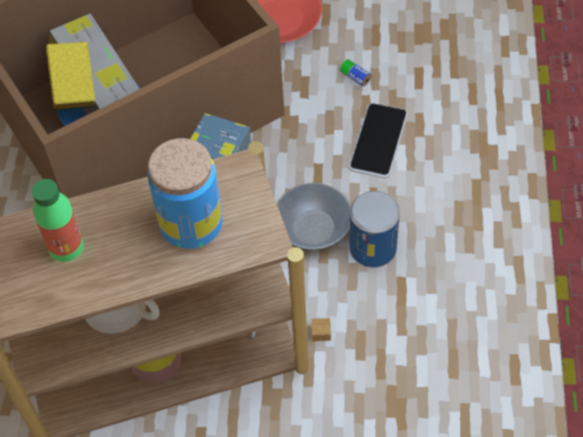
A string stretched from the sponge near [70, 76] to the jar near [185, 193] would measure 56 centimetres.
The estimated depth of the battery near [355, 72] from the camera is 197 centimetres.
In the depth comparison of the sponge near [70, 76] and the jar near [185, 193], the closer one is the jar.
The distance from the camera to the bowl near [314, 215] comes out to 184 centimetres.
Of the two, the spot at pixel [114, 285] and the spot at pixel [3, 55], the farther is the spot at pixel [3, 55].
